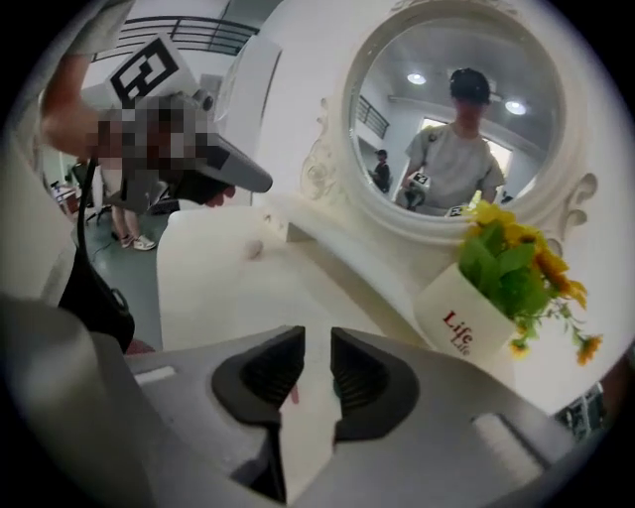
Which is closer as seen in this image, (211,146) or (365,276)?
(211,146)

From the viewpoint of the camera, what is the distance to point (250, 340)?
3.03 inches

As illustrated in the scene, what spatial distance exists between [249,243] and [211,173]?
213 mm

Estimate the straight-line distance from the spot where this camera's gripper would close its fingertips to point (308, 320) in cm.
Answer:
13.5

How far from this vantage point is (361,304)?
288 millimetres

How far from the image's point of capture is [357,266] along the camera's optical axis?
23.3 cm

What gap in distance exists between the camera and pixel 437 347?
0.129m

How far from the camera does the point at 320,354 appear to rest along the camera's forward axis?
188 mm

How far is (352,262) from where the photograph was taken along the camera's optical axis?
240 millimetres

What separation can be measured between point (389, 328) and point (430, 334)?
0.121 m

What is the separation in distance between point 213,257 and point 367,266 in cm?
31.2

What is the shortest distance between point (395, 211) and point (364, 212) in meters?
0.074

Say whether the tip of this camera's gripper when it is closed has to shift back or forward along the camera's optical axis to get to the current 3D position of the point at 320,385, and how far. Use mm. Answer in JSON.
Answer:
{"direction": "forward", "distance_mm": 47}

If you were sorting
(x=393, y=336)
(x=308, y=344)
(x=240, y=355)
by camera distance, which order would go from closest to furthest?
(x=240, y=355), (x=308, y=344), (x=393, y=336)

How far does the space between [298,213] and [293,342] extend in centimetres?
31.6

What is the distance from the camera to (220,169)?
0.347 ft

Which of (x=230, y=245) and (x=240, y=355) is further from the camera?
(x=230, y=245)

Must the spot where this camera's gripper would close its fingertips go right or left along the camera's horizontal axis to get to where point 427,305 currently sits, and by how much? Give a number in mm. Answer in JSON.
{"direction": "right", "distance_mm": 136}

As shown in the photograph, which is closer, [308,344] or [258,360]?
[258,360]

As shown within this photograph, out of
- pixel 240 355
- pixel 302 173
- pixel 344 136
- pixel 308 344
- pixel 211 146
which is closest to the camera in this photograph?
pixel 240 355

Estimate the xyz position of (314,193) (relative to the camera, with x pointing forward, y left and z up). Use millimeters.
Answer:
(429, 17, 181)

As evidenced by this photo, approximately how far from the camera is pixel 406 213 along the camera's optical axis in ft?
0.822

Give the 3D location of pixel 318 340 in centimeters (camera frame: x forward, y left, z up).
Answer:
(20.6, 0.1, -12.9)

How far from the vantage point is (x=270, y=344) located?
7.5 centimetres

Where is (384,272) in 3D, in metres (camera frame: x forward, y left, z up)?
(0.239, -0.109, -0.030)

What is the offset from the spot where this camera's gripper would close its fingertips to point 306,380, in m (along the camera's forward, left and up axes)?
(0.049, 0.010, -0.106)

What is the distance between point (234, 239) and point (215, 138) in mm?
303
